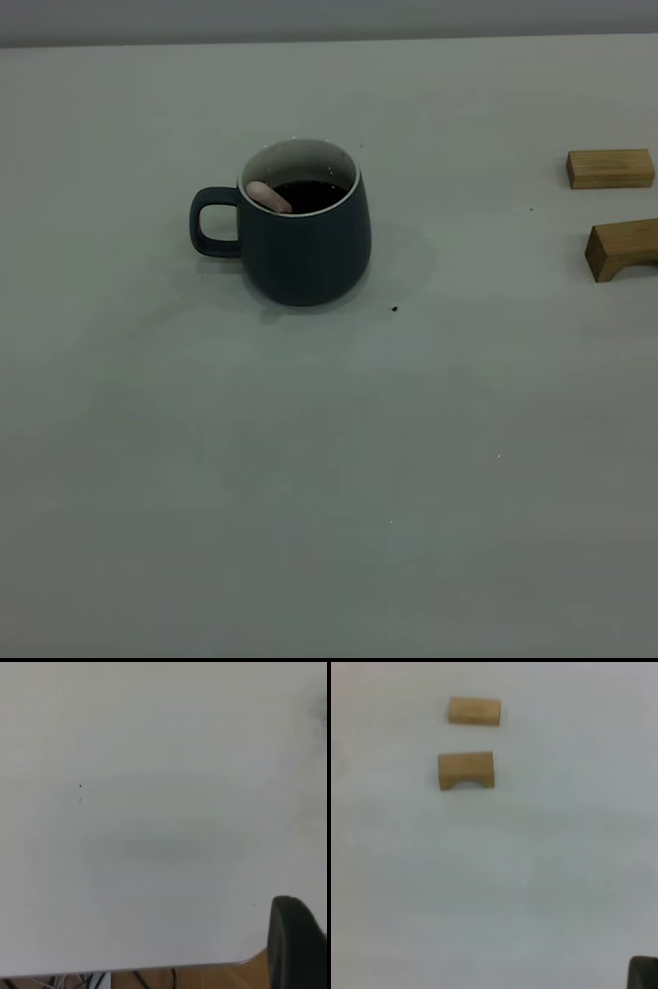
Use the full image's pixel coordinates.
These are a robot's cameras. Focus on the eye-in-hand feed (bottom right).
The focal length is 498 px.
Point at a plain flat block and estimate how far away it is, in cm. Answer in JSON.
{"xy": [474, 711], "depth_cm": 64.1}
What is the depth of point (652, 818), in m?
0.581
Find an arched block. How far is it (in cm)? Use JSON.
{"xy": [466, 770], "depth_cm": 57.2}
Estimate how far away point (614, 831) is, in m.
0.572
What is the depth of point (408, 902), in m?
0.526
